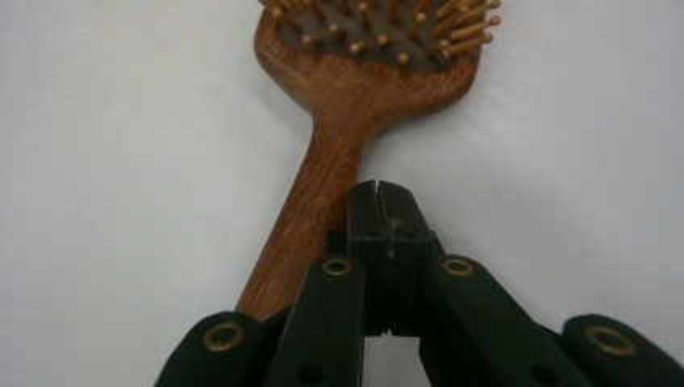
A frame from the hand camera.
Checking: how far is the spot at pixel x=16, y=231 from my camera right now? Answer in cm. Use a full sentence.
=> The depth of the spot at pixel x=16, y=231 is 11 centimeters.
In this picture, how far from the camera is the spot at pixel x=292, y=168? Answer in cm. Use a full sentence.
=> The distance between the lens and the spot at pixel x=292, y=168 is 12 centimeters.
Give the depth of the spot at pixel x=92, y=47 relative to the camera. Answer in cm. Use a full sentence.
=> From the look of it, the spot at pixel x=92, y=47 is 14 centimeters from the camera.
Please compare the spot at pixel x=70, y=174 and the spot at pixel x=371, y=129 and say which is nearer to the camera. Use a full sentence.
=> Between the spot at pixel x=70, y=174 and the spot at pixel x=371, y=129, the lens is nearest to the spot at pixel x=371, y=129.
